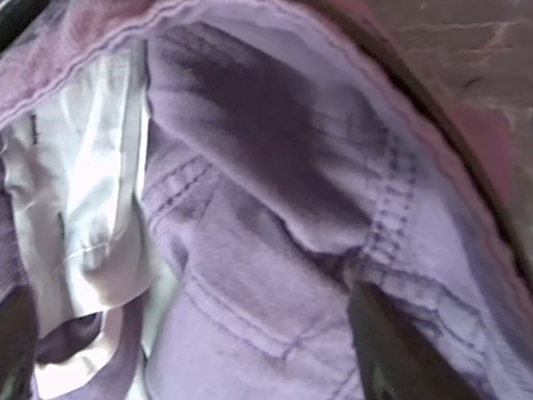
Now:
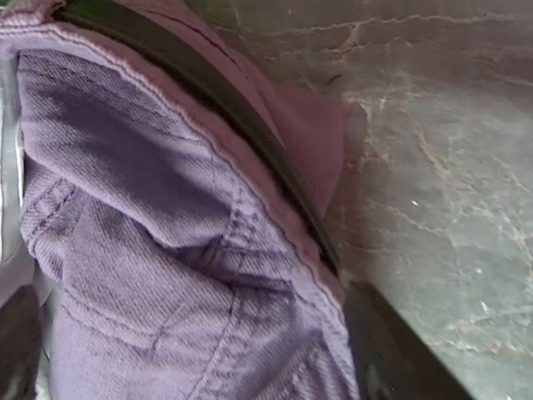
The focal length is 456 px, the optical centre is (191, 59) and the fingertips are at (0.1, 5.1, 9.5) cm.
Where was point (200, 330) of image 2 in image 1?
[339, 348]
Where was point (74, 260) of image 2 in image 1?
[205, 246]
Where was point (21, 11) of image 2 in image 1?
out of view
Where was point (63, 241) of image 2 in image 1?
[191, 224]
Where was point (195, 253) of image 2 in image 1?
[333, 262]
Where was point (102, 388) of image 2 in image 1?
[221, 390]
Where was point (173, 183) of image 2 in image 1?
[313, 181]
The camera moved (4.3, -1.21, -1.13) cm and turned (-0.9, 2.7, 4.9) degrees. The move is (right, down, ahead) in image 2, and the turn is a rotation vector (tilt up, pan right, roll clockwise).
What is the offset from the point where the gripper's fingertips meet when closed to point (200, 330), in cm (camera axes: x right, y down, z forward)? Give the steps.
Match in image 1: (339, 348)
Lens distortion: small
Corrected for the turn = (339, 348) rotated by (0.9, -2.7, -4.9) degrees = (337, 321)
Disparity in x = 337 - 200 = 137 px
Pixels from centre = 337 - 191 = 146 px
Depth = (focal length * move right - pixels from centre * move ahead) / disparity = (456 * 4.3 - 146 * (-1.13)) / 137 = (1960.8 - (-164.98)) / 137 = 2125.78 / 137 = 15.5 cm
Right of the camera: about 0.3 cm
Down from the camera: about 8.6 cm
Offset = (right, down, depth) - fingertips = (0.3, 8.6, 15.5) - (0.1, 5.1, 9.5) = (0.2, 3.5, 6.0) cm
Would closing now pinch that exact spot? no
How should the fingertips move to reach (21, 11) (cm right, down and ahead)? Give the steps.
Match in image 1: out of view, so can't triangulate
Depth by eye: about 12.4 cm
Right of the camera = (x - centre x) * depth / focal length = (21 - 191) * 12.4 / 456 = -4.6 cm
Down from the camera = (y - centre y) * depth / focal length = (11 - 59) * 12.4 / 456 = -1.3 cm
Offset = (right, down, depth) - fingertips = (-4.6, -1.3, 12.4) - (0.1, 5.1, 9.5) = (-4.7, -6.4, 2.9) cm
Would closing now pinch that exact spot? no
